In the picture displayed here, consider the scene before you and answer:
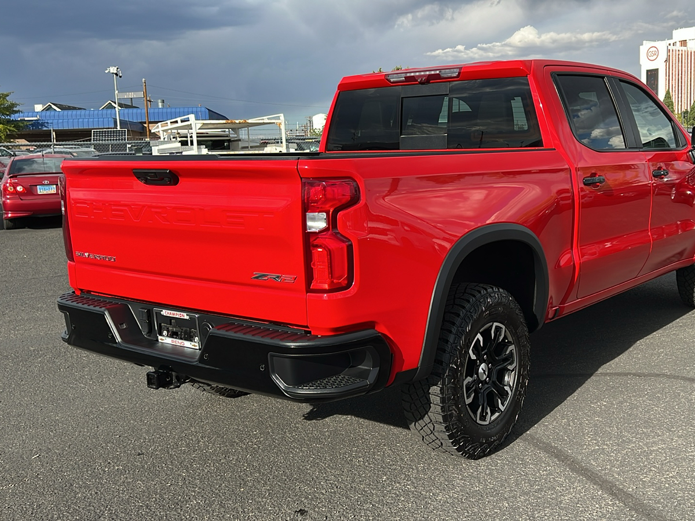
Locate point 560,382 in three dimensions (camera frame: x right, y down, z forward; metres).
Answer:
(1.29, 0.74, 4.41)

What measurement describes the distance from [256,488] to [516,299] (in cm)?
166

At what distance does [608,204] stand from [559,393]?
1138mm

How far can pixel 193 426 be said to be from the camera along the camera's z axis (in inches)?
156

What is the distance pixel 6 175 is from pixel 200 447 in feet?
36.1

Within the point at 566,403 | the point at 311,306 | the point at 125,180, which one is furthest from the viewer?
the point at 566,403

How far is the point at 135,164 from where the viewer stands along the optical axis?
3270mm

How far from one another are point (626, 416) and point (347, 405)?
4.94 feet

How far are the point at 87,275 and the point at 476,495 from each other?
83.6 inches

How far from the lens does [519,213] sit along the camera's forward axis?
11.6ft

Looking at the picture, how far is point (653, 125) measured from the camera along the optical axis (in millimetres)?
5021

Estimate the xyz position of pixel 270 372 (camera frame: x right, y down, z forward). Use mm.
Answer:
(-294, 430, 2846)

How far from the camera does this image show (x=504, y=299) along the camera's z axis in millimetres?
3479

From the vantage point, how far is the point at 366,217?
2812mm

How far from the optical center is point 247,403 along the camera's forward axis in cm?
429

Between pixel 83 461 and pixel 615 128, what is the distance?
360cm

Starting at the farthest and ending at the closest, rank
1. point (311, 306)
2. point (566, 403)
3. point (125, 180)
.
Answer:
point (566, 403)
point (125, 180)
point (311, 306)

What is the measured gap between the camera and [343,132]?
496 centimetres

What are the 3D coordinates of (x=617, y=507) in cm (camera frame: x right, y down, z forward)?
(109, 100, 295)

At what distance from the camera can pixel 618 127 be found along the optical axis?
4.63 m

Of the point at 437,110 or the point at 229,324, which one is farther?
the point at 437,110

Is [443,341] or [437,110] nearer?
[443,341]
